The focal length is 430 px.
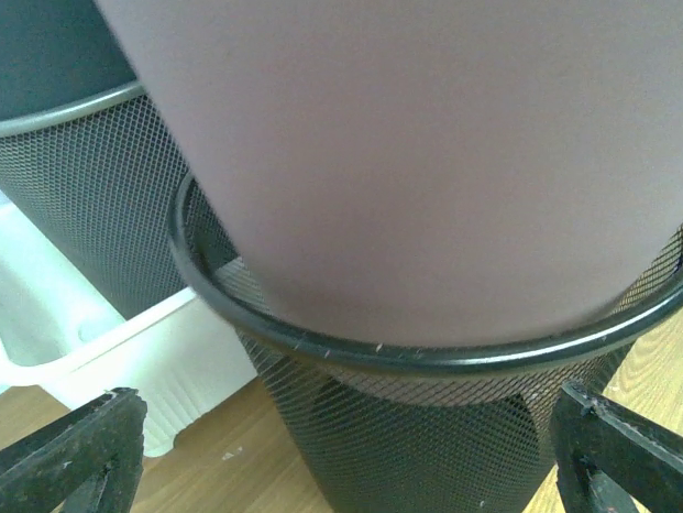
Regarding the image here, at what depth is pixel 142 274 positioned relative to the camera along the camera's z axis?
327 millimetres

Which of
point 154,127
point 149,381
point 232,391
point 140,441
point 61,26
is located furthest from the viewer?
point 232,391

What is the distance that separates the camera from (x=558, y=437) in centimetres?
9.1

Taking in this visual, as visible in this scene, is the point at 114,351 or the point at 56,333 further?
the point at 56,333

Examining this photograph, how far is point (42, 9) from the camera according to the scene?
0.210 m

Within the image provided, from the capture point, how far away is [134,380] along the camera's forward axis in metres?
0.304

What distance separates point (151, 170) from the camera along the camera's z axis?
277 millimetres

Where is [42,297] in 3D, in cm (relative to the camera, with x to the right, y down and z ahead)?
(-32.2, 4.4, 46.0)

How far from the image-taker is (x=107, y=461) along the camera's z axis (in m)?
0.081

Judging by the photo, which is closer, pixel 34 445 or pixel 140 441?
pixel 34 445

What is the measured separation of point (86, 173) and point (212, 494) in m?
0.267

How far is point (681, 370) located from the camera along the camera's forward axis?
0.388 meters

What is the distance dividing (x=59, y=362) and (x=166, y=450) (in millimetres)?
163

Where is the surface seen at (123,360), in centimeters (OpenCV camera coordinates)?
(-14.6, 7.0, 28.7)

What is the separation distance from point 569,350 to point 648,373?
1.057ft

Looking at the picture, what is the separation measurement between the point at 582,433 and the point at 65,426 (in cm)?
9.4

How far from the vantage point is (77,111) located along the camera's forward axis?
23.4 cm

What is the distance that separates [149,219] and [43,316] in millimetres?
246

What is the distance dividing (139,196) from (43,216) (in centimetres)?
6.5

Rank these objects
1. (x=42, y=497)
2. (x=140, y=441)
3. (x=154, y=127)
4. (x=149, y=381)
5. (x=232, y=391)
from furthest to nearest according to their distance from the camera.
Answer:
(x=232, y=391) → (x=149, y=381) → (x=154, y=127) → (x=140, y=441) → (x=42, y=497)

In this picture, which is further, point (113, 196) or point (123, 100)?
point (113, 196)

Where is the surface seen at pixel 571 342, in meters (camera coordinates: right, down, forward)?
(0.080, 0.030, 0.149)

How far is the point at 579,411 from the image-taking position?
0.270 feet
